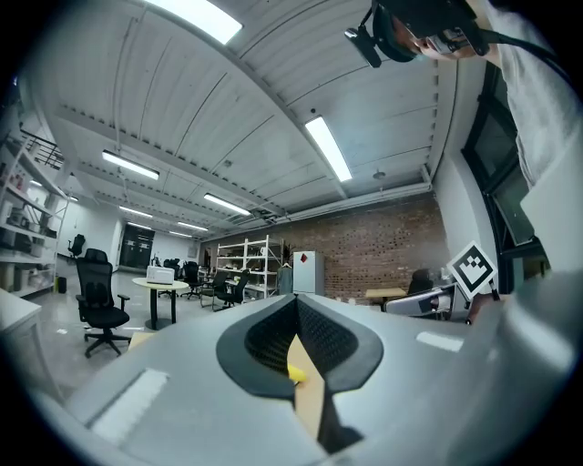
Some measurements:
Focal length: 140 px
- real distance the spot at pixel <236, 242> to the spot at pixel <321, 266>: 3.78 metres
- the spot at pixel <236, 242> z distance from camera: 5.30 metres
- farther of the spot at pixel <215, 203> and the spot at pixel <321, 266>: the spot at pixel <215, 203>
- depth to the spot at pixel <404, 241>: 2.28 metres
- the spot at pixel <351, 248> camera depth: 2.86 metres
